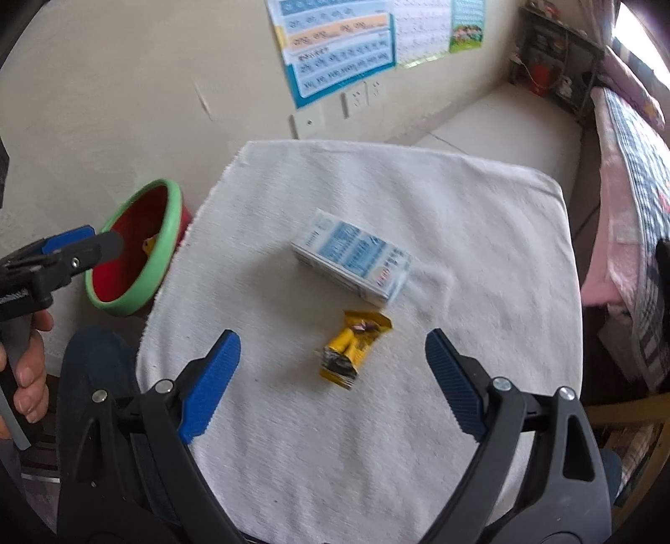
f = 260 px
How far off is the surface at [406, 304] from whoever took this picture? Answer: 9.7 in
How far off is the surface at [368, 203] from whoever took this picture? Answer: 12.2 in
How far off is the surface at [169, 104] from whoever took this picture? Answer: 13.1 in
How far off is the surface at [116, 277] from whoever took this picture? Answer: 14.6 in
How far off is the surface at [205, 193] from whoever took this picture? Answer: 20.7 in
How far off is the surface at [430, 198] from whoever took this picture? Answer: 11.8 in
